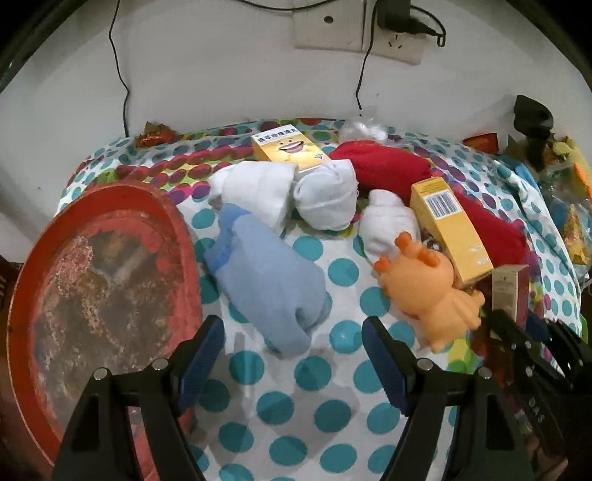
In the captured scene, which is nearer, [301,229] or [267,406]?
[267,406]

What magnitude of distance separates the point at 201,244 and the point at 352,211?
0.431 ft

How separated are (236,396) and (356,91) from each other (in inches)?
14.48

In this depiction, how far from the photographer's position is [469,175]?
240 millimetres

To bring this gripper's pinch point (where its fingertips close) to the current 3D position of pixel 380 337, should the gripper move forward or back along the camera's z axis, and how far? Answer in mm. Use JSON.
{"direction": "back", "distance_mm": 42}

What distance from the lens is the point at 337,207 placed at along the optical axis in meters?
0.16

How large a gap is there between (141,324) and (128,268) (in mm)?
61

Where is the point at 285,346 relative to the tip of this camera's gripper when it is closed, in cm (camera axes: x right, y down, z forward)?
(-0.4, 2.2, 0.4)

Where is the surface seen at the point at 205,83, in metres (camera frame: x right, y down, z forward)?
(-0.121, -0.240, 0.232)

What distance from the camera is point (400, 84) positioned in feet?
0.74

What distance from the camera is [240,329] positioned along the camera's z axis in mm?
154

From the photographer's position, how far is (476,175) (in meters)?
0.24

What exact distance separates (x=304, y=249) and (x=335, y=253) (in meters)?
0.03

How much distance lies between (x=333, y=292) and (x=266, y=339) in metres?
0.06

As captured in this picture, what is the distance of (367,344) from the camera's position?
0.10 metres

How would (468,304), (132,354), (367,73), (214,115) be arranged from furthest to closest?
(214,115) → (367,73) → (132,354) → (468,304)

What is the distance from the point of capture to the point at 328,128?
276 millimetres

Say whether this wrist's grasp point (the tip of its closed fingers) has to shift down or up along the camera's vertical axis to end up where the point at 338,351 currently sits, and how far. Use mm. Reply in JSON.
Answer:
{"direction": "down", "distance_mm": 32}

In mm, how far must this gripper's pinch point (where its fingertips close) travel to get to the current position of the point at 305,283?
20

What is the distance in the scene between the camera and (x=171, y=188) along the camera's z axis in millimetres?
229

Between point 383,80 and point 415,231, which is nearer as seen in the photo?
point 415,231

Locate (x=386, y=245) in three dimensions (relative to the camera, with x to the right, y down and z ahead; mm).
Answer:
(69, -7, 156)

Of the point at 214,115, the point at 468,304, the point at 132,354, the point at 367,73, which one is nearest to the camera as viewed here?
the point at 468,304

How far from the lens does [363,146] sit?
19.5 centimetres

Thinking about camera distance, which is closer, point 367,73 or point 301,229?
point 301,229

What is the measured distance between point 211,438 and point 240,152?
11.41 inches

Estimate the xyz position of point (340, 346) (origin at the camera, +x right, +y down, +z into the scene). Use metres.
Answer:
(0.033, 0.063, 0.146)
